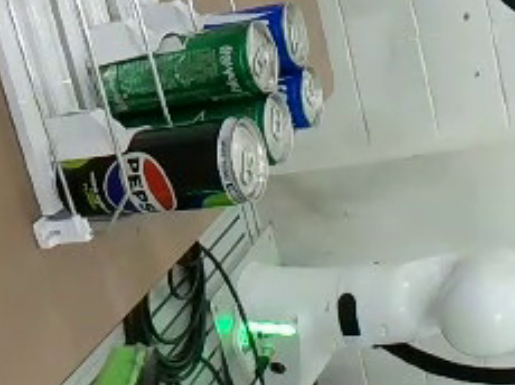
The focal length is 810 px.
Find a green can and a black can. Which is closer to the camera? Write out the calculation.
Green can: pixel (222, 63), depth ≈ 54.3 cm
Black can: pixel (207, 164), depth ≈ 48.5 cm
Compare the depths: 48.5 < 54.3
Closer: black can
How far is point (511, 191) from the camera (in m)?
2.075
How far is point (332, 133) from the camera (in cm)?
222.5
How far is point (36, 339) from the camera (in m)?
0.511
